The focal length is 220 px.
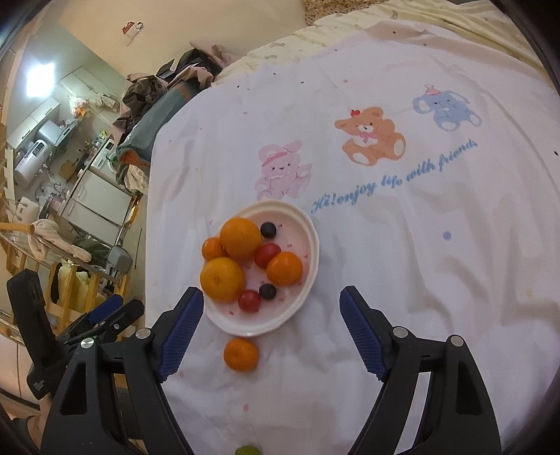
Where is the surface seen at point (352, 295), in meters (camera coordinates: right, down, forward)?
(0.042, 0.032, 0.103)

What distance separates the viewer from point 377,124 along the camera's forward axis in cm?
29.4

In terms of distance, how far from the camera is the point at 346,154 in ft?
0.992

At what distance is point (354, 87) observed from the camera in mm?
359

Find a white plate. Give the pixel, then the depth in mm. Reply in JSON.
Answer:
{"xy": [312, 242], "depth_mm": 260}

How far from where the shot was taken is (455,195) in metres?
0.183

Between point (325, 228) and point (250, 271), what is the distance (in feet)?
0.418

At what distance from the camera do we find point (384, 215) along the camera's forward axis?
0.235m

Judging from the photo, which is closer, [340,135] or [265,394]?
[265,394]

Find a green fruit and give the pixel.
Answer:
[247,450]

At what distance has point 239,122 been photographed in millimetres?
495

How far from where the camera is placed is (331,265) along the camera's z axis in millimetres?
247

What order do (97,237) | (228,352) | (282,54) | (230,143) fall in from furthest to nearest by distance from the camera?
(97,237), (282,54), (230,143), (228,352)

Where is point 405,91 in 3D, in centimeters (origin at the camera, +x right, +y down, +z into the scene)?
(25.4, -26.7, 28.2)

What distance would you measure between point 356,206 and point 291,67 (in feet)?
1.922

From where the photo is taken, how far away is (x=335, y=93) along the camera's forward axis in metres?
0.380

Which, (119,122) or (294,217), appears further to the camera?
(119,122)

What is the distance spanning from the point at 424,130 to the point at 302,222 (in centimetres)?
24.0
